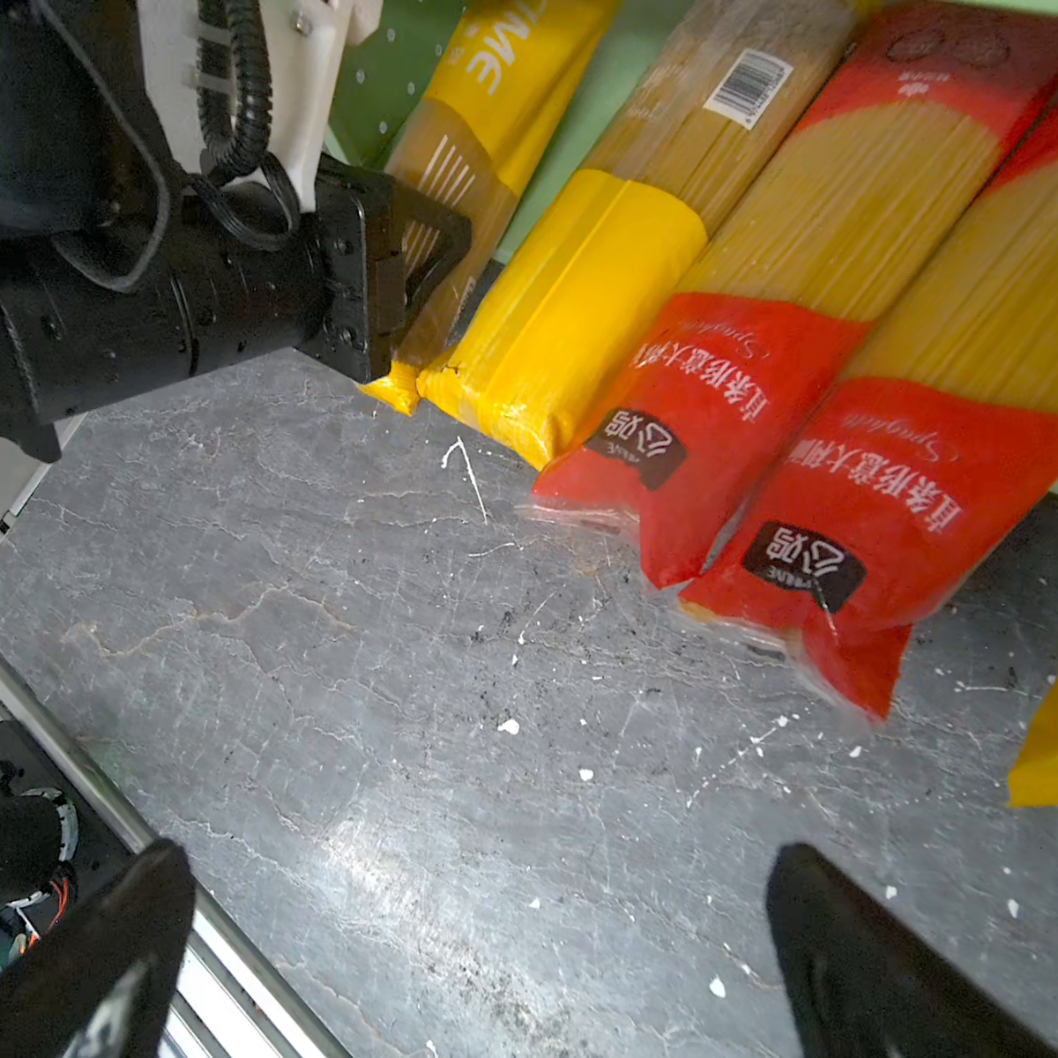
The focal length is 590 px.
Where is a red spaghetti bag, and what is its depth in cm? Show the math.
Location: (921, 112)
Edges: (735, 210), (878, 317)
Span in the image = sqrt((878 - 735)**2 + (317 - 210)**2) = 179 px
True span ~ 7.4 cm
Depth = focal length * true span / span in the image = 590 * 7.4 / 179 = 24.4 cm
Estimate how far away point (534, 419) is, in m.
0.25
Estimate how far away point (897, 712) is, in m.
0.32
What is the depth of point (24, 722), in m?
0.46
